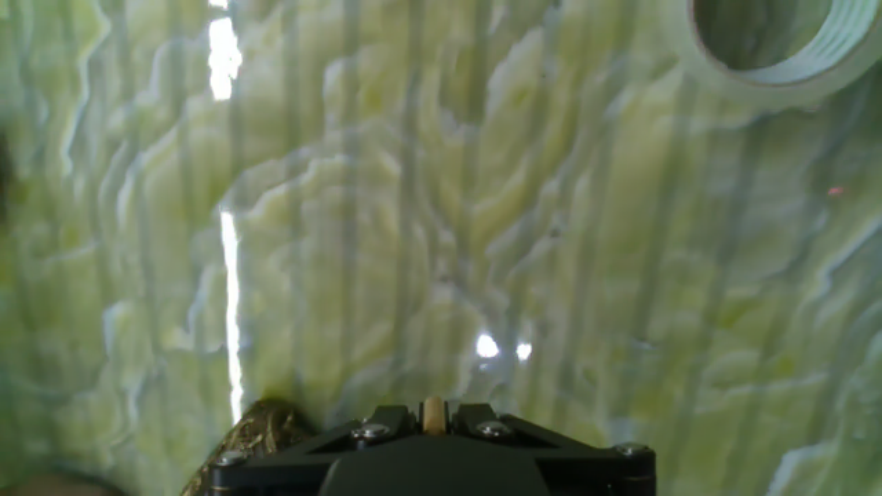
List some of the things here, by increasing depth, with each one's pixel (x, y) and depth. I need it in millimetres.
white tape roll: [848, 43], 282 mm
brown patterned object: [269, 427], 465 mm

